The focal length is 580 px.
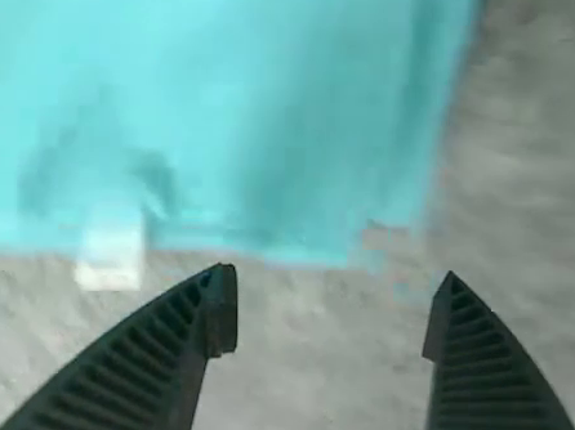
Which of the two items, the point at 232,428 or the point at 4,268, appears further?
the point at 232,428

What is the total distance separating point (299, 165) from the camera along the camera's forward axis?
0.14 m

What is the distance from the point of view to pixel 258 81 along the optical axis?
0.441 feet

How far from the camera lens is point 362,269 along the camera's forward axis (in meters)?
0.18

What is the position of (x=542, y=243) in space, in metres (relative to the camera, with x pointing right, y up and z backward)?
(0.075, -0.008, -0.174)

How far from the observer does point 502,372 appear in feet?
0.32

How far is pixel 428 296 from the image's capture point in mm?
181

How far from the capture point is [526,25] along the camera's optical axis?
15.0cm

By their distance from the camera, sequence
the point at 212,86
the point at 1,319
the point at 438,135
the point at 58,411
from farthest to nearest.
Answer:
the point at 1,319 > the point at 438,135 > the point at 212,86 > the point at 58,411

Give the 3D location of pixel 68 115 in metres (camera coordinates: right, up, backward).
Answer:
(-0.054, 0.025, -0.143)

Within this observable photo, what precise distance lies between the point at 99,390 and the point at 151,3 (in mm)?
87

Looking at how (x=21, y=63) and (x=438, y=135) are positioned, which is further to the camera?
(x=438, y=135)

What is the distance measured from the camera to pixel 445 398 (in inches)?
3.67

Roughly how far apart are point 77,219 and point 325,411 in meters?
0.10

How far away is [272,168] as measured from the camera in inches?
5.57

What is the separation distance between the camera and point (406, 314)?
184 mm

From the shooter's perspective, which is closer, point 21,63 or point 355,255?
point 21,63

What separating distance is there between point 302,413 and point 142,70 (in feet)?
0.41

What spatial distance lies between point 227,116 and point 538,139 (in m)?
0.09

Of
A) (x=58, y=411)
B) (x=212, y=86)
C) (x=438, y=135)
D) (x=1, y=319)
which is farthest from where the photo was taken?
(x=1, y=319)

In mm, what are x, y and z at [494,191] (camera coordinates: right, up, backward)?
(59, 7, -168)

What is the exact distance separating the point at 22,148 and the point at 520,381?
0.413 ft

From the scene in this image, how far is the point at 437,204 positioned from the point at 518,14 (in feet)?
0.18
